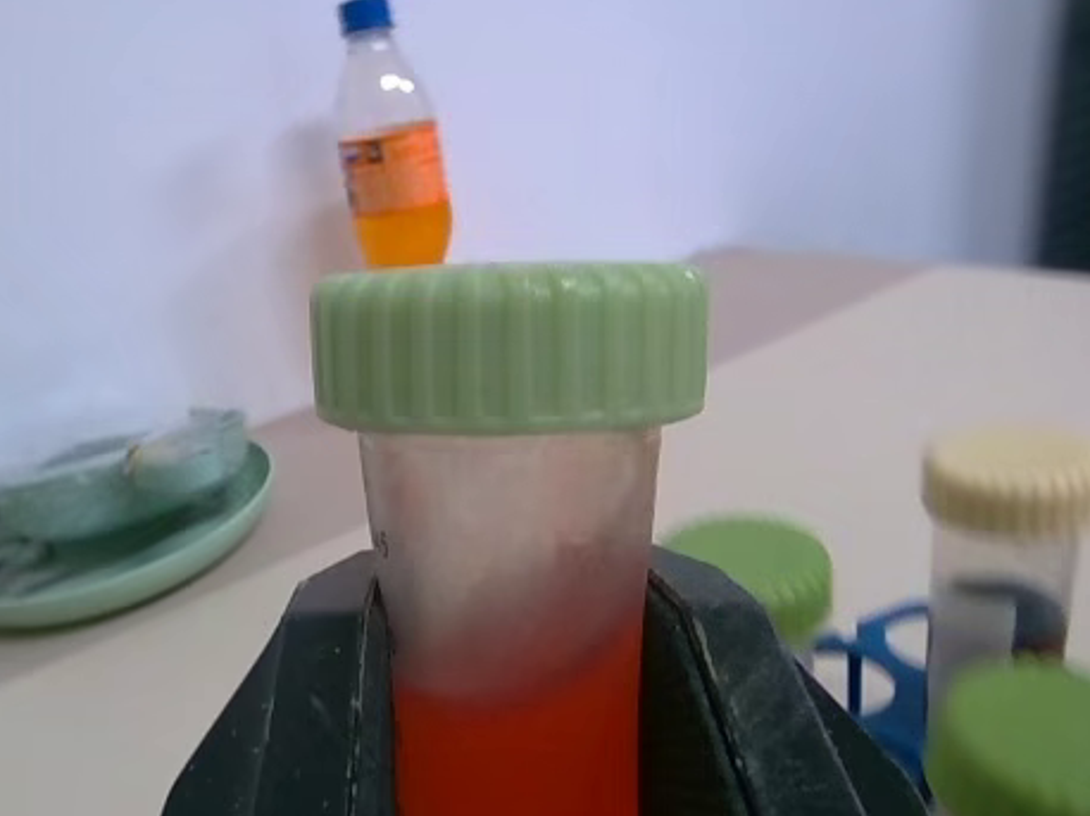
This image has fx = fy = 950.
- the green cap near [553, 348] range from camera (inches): 2.7
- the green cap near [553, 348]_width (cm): 1.2
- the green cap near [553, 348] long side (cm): 3.1
